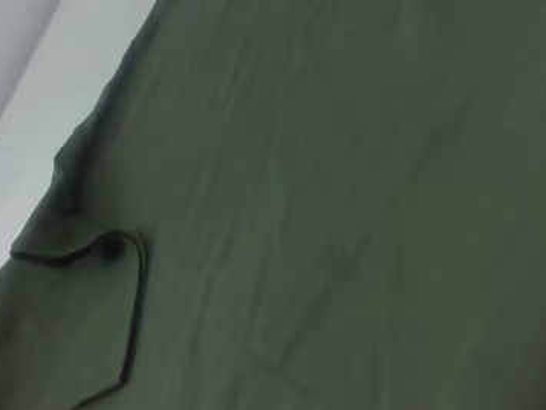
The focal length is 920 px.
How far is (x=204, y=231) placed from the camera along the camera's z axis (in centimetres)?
48.4

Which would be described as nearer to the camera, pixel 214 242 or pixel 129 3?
pixel 214 242

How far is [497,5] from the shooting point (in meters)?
0.391

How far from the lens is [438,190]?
35.8cm

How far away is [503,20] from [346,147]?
0.088 meters

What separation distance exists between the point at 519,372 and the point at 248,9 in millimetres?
369

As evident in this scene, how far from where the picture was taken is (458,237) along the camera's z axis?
0.337 metres

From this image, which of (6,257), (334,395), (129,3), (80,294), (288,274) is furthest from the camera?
(129,3)

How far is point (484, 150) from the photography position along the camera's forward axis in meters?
0.351

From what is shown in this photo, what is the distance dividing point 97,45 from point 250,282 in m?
0.492

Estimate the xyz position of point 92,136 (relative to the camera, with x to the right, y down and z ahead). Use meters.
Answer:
(-0.133, -0.050, 0.678)

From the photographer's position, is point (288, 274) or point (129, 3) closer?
point (288, 274)

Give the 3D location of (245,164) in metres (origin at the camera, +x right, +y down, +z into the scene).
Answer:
(-0.015, -0.021, 0.488)

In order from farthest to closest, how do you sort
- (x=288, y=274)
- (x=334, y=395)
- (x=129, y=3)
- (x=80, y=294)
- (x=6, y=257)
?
(x=129, y=3), (x=6, y=257), (x=80, y=294), (x=288, y=274), (x=334, y=395)

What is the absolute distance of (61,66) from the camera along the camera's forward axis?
0.914 m

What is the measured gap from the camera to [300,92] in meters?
0.484

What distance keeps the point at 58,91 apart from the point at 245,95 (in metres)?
0.387

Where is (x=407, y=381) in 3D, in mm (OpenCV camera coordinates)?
(46, 60, 319)

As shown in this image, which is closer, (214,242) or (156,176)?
(214,242)

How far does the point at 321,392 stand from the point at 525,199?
103mm

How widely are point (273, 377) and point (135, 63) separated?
404 millimetres

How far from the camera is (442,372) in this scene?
12.19 inches

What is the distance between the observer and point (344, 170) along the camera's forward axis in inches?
16.21
